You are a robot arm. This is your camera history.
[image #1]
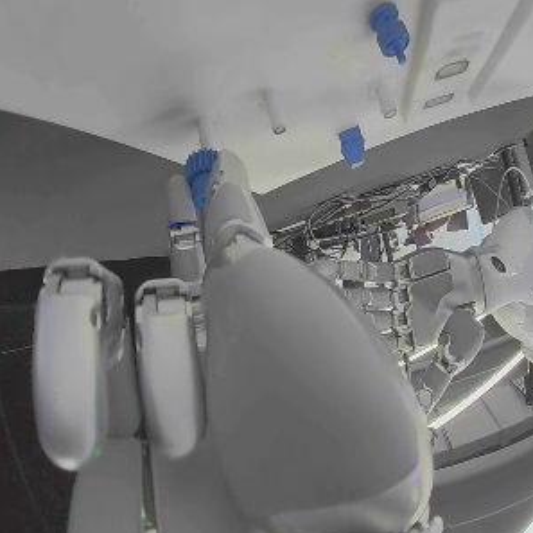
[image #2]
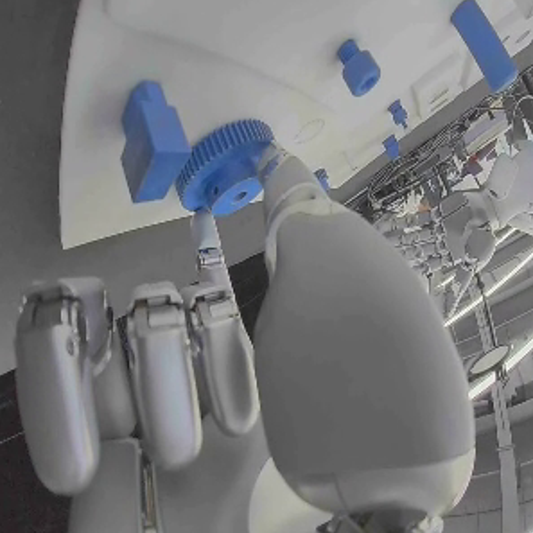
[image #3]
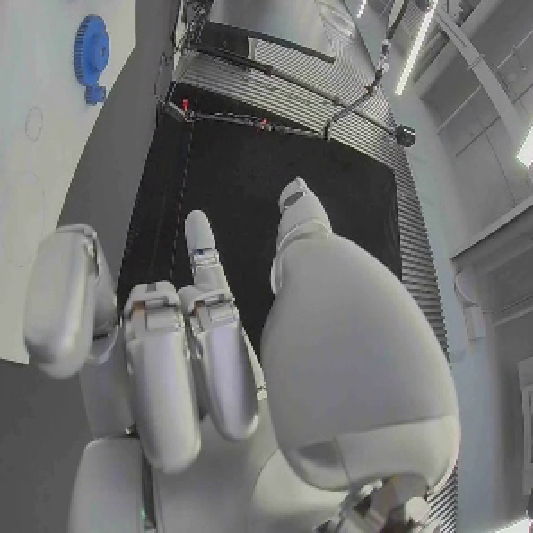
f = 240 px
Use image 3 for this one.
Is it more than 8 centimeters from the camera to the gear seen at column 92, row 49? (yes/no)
Yes.
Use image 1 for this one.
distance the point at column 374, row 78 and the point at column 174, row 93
12 centimeters.
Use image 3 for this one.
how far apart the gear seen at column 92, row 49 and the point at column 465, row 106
347 centimeters.
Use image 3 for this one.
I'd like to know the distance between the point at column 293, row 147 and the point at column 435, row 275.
137 centimeters.
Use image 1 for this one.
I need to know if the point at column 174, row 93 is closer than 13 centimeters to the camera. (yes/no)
Yes.
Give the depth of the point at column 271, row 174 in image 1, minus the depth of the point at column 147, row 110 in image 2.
18 centimeters.
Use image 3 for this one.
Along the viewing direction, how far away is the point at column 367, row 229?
124 centimeters.
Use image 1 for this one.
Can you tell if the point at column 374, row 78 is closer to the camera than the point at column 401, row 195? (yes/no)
Yes.
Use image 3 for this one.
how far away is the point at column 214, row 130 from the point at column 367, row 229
88 centimeters.
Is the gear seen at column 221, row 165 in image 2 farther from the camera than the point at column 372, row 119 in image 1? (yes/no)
No.
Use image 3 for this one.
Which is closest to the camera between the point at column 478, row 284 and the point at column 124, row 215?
The point at column 124, row 215.
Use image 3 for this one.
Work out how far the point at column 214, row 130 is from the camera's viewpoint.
101 centimeters.
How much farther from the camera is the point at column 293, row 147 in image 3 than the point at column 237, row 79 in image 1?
104 centimeters.
